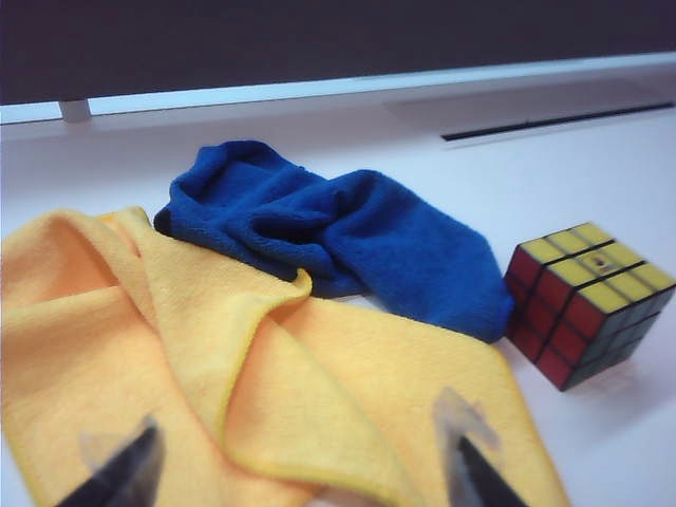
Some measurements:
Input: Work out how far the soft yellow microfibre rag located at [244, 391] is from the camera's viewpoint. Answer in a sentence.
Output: Relative to the camera, the soft yellow microfibre rag located at [244, 391] sits at a depth of 0.214m.
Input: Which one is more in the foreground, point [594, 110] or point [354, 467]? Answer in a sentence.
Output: Of the two, point [594, 110] and point [354, 467], the one nearest the camera is point [354, 467].
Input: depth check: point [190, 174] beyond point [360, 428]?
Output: yes
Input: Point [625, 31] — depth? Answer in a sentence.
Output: Point [625, 31] sits 0.676m from the camera.
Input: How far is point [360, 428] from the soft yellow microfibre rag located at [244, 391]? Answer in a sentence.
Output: The soft yellow microfibre rag located at [244, 391] lies at a distance from point [360, 428] of about 0.055m.
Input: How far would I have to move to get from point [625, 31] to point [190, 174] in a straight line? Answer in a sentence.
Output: Measured point to point, point [625, 31] and point [190, 174] are 0.660m apart.
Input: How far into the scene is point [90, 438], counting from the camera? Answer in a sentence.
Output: The estimated depth of point [90, 438] from the camera is 0.205m.
